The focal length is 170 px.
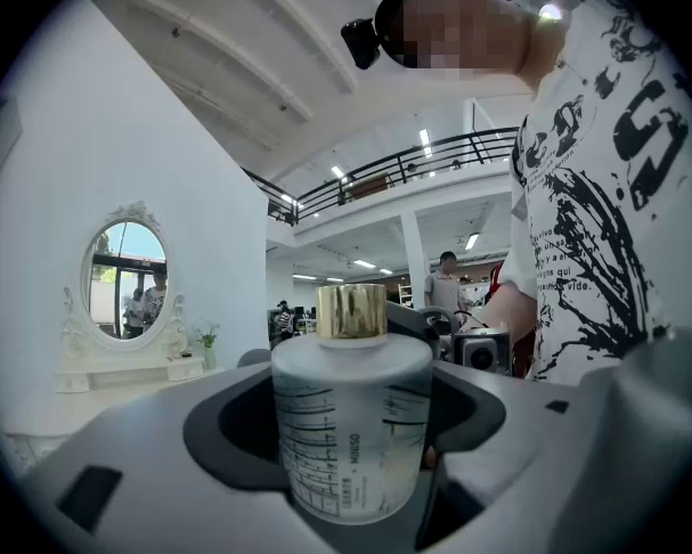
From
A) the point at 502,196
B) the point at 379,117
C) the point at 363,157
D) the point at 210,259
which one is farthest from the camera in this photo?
the point at 363,157

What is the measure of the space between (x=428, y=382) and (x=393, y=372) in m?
0.025

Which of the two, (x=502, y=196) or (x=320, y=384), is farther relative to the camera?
(x=502, y=196)

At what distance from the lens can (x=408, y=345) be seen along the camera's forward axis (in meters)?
0.088

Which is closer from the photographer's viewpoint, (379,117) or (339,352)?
(339,352)

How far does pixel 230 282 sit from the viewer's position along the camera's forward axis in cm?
101.9

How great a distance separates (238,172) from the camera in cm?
114.8

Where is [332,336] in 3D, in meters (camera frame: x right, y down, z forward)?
(-0.007, 0.031, 0.085)

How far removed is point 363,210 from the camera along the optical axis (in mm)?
3156

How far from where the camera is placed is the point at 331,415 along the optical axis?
63 mm

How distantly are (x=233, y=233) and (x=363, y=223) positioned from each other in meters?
2.467

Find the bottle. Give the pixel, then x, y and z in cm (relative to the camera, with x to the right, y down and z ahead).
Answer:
(352, 425), at (0.3, 6.5, 6.1)

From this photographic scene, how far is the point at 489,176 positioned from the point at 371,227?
7.670 ft

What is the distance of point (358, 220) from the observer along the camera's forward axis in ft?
10.574

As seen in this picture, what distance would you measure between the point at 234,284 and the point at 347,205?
2817mm

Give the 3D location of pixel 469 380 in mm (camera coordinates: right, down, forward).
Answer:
(57, 49, 63)

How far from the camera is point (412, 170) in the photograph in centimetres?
307.7

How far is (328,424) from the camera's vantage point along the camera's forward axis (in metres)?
0.063
